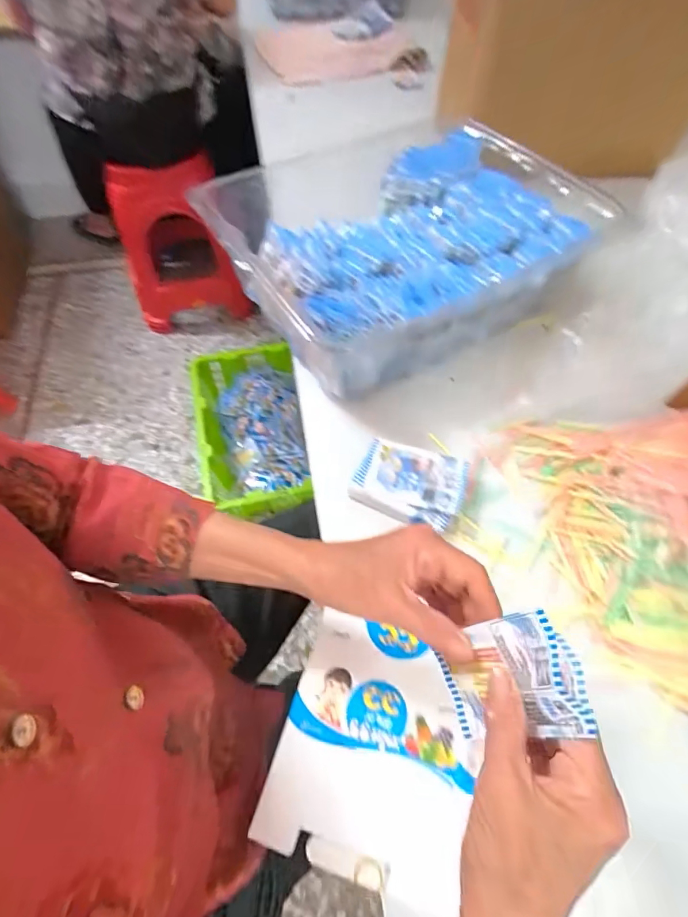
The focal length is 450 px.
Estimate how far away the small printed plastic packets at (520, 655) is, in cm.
26.5
